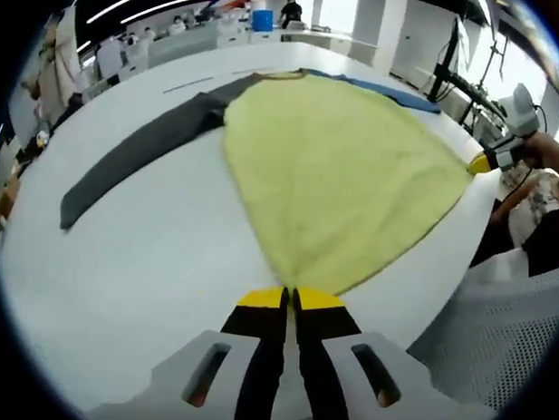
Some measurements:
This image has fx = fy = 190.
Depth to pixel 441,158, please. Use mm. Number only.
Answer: 219
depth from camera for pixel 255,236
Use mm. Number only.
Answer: 148
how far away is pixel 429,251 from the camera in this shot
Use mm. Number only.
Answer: 139
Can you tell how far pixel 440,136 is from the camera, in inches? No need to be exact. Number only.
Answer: 11
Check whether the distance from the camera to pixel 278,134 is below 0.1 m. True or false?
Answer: False
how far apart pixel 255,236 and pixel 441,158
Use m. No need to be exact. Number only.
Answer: 0.31
